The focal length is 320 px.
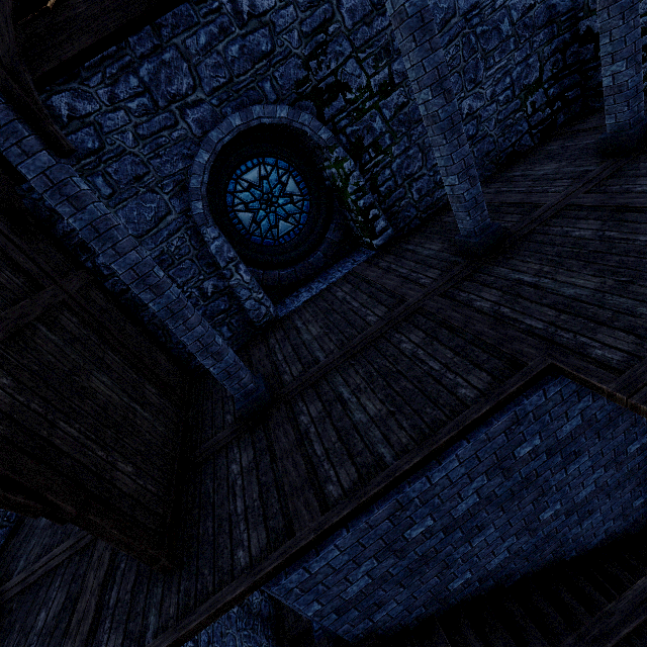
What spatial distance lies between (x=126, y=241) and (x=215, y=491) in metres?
3.43

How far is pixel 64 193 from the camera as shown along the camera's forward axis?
3.52 meters

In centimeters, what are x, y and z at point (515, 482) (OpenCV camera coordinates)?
(224, 186, 378)

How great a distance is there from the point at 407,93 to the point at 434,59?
3083mm

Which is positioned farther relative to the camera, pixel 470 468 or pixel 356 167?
pixel 356 167

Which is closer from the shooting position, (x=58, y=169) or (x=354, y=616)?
(x=58, y=169)

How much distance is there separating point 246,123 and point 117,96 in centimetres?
212

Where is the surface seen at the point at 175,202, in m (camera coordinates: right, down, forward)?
(-2.87, -2.34, 6.27)

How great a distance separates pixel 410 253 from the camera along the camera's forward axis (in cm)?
696

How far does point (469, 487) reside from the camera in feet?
11.6

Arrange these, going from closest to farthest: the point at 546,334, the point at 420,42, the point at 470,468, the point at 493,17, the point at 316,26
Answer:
the point at 470,468
the point at 546,334
the point at 420,42
the point at 316,26
the point at 493,17

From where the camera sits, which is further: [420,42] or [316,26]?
[316,26]

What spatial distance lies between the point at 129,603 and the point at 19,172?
4.92m

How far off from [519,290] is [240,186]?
6210 mm

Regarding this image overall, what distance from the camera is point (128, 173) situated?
5891mm

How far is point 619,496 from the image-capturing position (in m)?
4.77

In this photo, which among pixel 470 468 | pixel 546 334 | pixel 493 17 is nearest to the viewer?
pixel 470 468

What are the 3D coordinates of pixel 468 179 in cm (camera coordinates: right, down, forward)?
(221, -219, 492)

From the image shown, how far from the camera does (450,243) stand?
642 centimetres

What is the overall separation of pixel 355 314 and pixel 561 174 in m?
4.87

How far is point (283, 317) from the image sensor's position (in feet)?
25.4

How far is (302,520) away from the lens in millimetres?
3371

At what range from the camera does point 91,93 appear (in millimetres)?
5367
